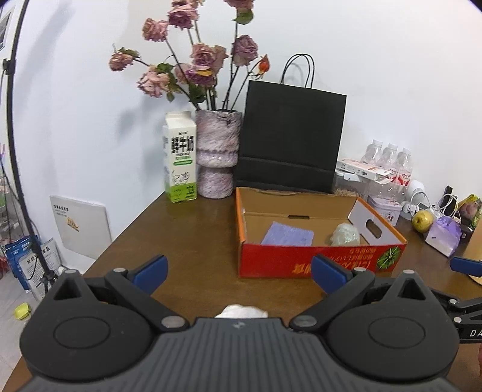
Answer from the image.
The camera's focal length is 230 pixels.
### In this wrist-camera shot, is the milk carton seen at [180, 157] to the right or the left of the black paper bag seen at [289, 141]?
left

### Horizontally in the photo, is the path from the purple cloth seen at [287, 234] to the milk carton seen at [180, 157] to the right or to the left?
left

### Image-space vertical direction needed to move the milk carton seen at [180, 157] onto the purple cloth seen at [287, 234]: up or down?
down

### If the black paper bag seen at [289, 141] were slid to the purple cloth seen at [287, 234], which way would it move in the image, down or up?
down

